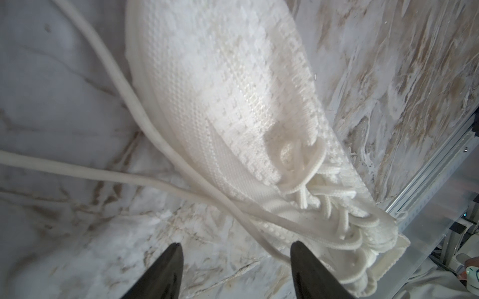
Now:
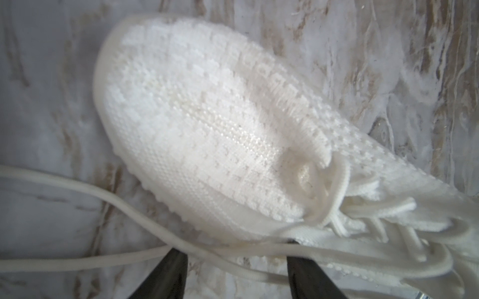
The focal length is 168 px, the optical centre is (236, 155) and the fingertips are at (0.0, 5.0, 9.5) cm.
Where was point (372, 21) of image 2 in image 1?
[387, 37]
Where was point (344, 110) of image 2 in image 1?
[348, 100]
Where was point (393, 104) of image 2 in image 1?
[376, 109]
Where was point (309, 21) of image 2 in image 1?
[352, 15]
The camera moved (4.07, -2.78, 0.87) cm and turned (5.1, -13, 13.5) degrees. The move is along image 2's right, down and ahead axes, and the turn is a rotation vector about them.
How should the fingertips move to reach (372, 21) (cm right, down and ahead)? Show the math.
In image 1: (387, 37)
Lens distortion: small
With the camera's turn undone = (387, 37) rotated by (-5.1, 13, -13.5) degrees = (417, -8)
Shift in x = 417 - 372 = 45 px
Pixels from centre = 417 - 236 = 181 px
Depth = (focal length * move right - pixels from centre * move ahead) / shift = (168 * 4.07 - 181 * 0.87) / 45 = (683.76 - 157.47) / 45 = 526.29 / 45 = 11.7 cm
Right of the camera: about 9.5 cm
Down from the camera: about -8.8 cm
Offset = (right, down, depth) - fingertips = (9.5, -8.8, 11.7) - (0.0, 5.0, 9.5) = (9.5, -13.8, 2.2) cm
Between the fingers? no
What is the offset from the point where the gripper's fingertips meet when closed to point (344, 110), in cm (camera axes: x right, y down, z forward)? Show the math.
In image 1: (348, 100)
Lens distortion: small
With the camera's turn undone = (348, 100) rotated by (-5.1, 13, -13.5) degrees = (390, 74)
Shift in x = 390 - 344 = 46 px
Pixels from centre = 390 - 236 = 154 px
Depth = (focal length * move right - pixels from centre * move ahead) / shift = (168 * 4.07 - 154 * 0.87) / 46 = (683.76 - 133.98) / 46 = 549.78 / 46 = 12.0 cm
Right of the camera = (x - centre x) * depth / focal length = (344 - 236) * 12.0 / 168 = 7.7 cm
Down from the camera = (y - centre y) * depth / focal length = (110 - 155) * 12.0 / 168 = -3.2 cm
Offset = (right, down, depth) - fingertips = (7.7, -3.2, 12.0) - (0.0, 5.0, 9.5) = (7.7, -8.2, 2.5) cm
Between the fingers? no
